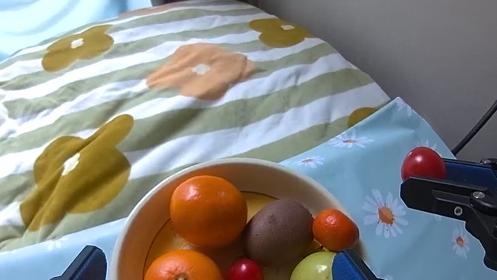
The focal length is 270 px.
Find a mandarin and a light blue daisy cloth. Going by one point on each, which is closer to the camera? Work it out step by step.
Mandarin: at (206, 207), depth ≈ 19.0 cm
Light blue daisy cloth: at (429, 258), depth ≈ 21.8 cm
Depths: 19.0 < 21.8
Closer: mandarin
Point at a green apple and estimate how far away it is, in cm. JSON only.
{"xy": [310, 278], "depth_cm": 16.4}
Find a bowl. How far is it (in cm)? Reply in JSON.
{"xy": [257, 177], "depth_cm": 24.4}
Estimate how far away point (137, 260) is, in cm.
20.0
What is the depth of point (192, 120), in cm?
56.9
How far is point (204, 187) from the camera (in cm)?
20.0
